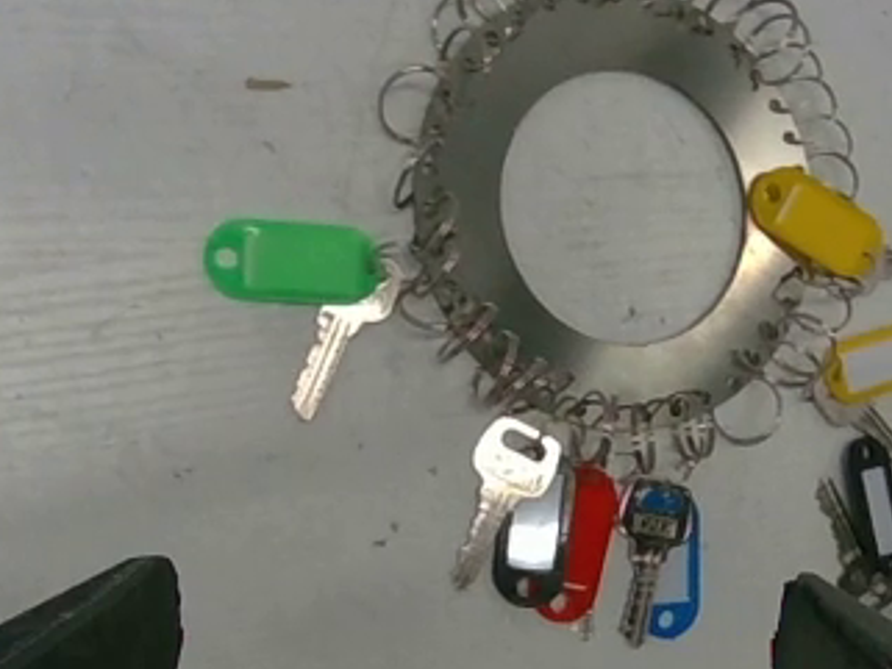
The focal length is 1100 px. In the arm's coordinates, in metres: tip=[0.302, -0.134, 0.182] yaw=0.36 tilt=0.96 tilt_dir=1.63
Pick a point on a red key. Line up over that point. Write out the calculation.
Red key: at (598, 495)
Going straight down, the gripper lands at: (266, 532)
Gap right in the image ≈ 0.101 m
Gap up in the image ≈ 0.010 m
Image right, in the arm's axes = (cos(yaw), sin(yaw)) = (cos(0.36), sin(0.36)) = (0.936, 0.352)
Image up, in the arm's axes = (-sin(yaw), cos(yaw)) = (-0.352, 0.936)
Move = gap right × image right + gap up × image up = 0.101 × (0.936, 0.352) + 0.010 × (-0.352, 0.936) = (0.091, 0.045) m
New position = tip + move = (0.302, -0.134) + (0.091, 0.045) = (0.393, -0.089) m
Length of the move = √(0.091² + 0.045²) = 0.102 m
Lined up already (within 0.02 m)? 0.102 ≥ 0.02, so no
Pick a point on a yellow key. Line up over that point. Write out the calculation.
Yellow key: at (807, 217)
Going straight down, the gripper lands at: (266, 532)
Gap right in the image ≈ 0.170 m
Gap up in the image ≈ 0.100 m
Image right, in the arm's axes = (cos(yaw), sin(yaw)) = (cos(0.36), sin(0.36)) = (0.936, 0.352)
Image up, in the arm's axes = (-sin(yaw), cos(yaw)) = (-0.352, 0.936)
Move = gap right × image right + gap up × image up = 0.170 × (0.936, 0.352) + 0.100 × (-0.352, 0.936) = (0.124, 0.153) m
New position = tip + move = (0.302, -0.134) + (0.124, 0.153) = (0.426, 0.019) m
Length of the move = √(0.124² + 0.153²) = 0.197 m
Lined up already (within 0.02 m)? 0.197 ≥ 0.02, so no
